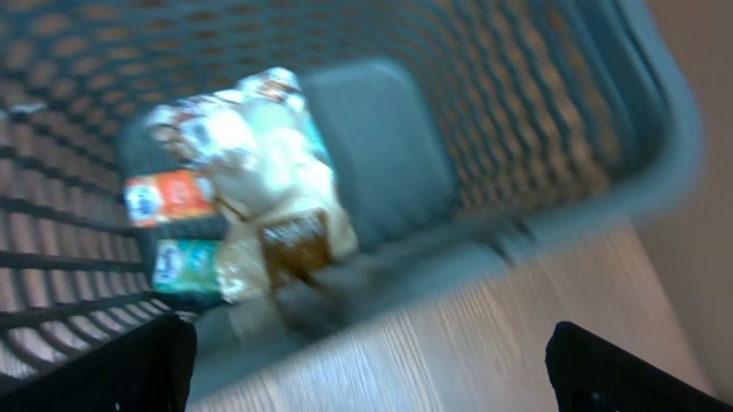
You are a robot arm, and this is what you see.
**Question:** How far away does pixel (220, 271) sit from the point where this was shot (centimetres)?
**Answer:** Estimated at 35.0 cm.

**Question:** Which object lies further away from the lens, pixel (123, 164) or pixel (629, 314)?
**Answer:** Pixel (629, 314), by depth.

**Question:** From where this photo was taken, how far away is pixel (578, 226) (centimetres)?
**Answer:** 19.7 cm from the camera.

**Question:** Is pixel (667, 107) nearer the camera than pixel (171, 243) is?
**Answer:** Yes

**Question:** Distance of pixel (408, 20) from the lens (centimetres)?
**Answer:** 41.4 cm or so.

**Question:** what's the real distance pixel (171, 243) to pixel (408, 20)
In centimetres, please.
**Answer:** Approximately 34.4 cm.

